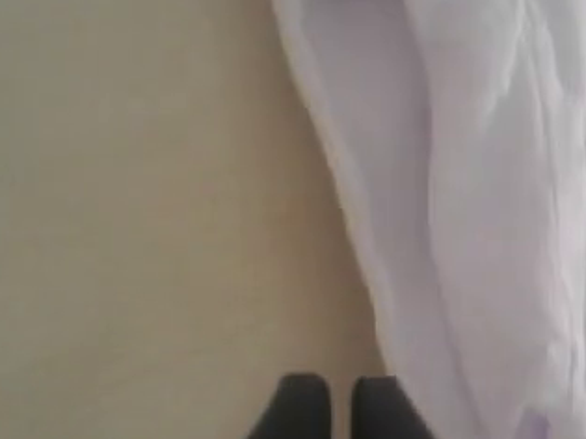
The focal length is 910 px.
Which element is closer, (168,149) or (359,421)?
(359,421)

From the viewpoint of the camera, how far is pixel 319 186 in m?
0.246

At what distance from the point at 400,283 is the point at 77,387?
8.8 centimetres

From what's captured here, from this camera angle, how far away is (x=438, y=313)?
247mm

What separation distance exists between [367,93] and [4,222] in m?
0.098

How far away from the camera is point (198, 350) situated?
225 millimetres

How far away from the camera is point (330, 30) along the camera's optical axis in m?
0.246

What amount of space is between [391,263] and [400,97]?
0.045m

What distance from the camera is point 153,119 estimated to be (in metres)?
0.225

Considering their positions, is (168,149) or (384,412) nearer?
(384,412)

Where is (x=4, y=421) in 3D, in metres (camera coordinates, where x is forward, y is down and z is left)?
(0.202, 0.043, 0.061)

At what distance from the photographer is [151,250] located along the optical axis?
0.727 feet

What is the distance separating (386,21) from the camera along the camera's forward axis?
9.75 inches

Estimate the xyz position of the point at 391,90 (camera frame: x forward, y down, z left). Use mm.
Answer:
(247, -35, -27)

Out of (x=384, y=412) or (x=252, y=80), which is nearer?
(x=384, y=412)

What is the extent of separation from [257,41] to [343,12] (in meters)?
0.025

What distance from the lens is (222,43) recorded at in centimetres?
23.6

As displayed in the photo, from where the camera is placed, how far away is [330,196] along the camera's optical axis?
0.247m

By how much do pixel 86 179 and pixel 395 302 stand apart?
0.282 feet

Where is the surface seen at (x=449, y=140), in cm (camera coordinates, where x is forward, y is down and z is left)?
(24.5, -2.1, -4.2)

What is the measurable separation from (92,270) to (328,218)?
65mm
